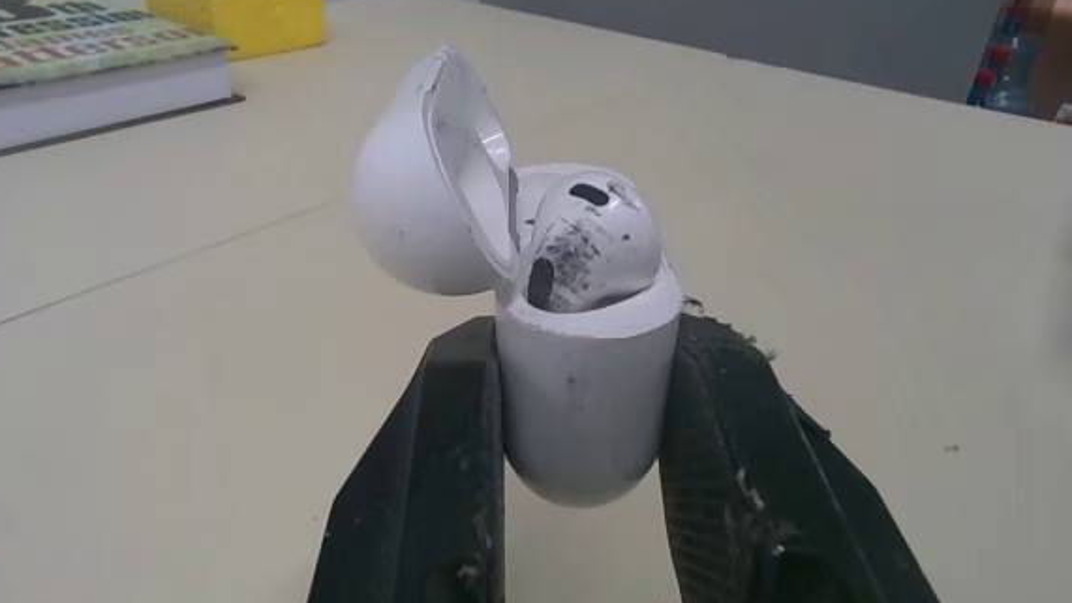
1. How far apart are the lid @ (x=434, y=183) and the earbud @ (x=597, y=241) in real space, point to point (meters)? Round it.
Approximately 0.02m.
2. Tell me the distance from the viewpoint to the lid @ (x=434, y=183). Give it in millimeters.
Approximately 72mm.
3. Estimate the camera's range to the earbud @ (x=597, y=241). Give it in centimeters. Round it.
Approximately 8cm.
